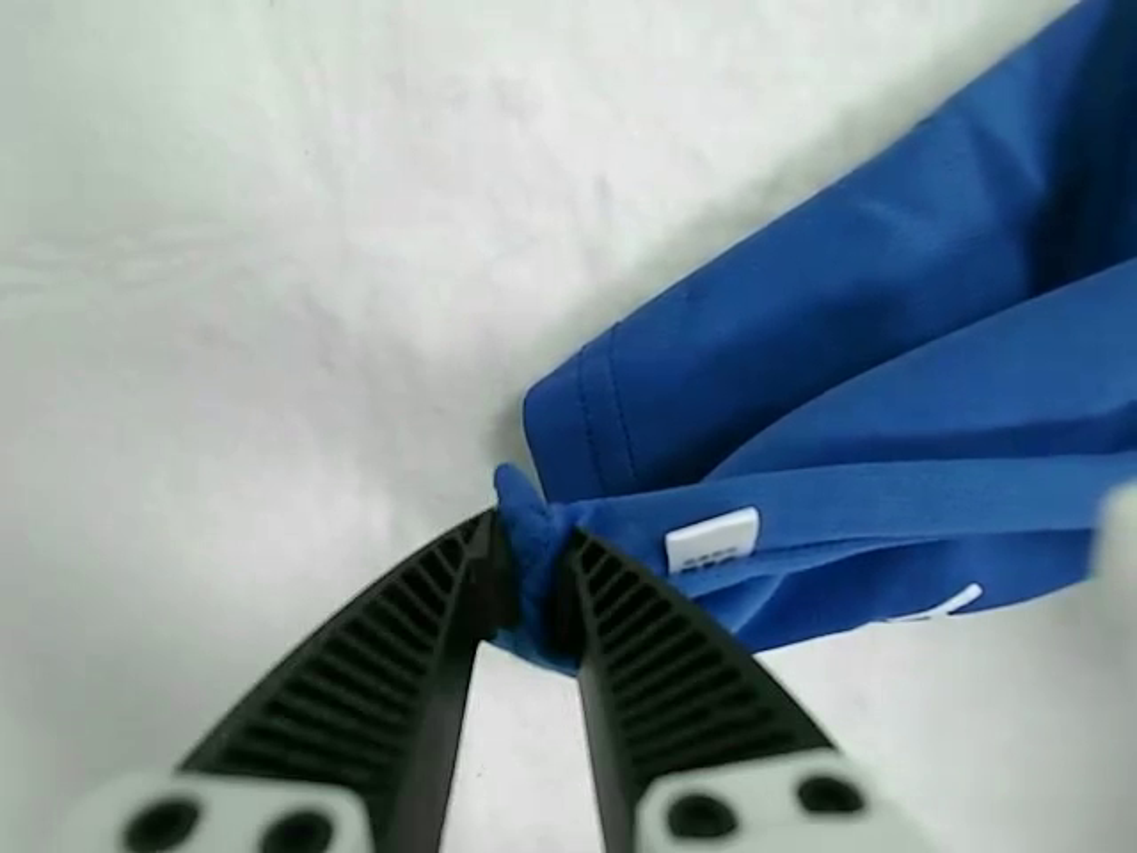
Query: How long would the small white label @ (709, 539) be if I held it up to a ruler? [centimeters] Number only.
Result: 1.7
